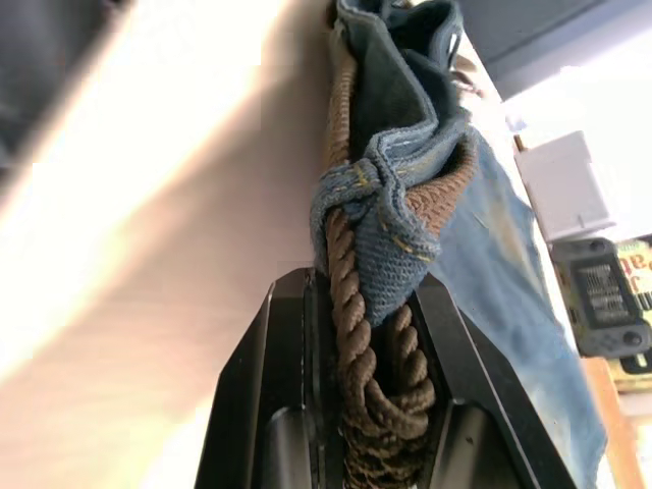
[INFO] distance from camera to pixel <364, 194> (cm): 8
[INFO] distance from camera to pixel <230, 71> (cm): 18
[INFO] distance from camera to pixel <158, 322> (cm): 12
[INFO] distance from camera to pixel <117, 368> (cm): 11
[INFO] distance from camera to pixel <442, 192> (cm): 9
